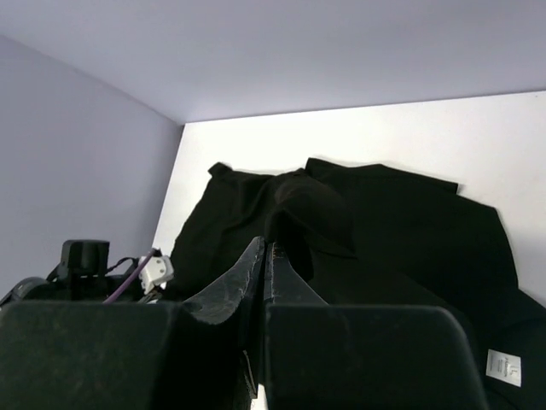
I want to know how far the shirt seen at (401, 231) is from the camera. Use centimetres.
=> Maybe 49.3 centimetres.
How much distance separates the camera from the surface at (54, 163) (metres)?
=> Close to 0.761 metres.
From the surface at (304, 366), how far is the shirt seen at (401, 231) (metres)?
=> That's roughly 0.496 metres.
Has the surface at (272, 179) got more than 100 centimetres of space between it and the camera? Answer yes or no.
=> no
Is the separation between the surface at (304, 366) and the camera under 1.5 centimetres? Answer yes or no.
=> no
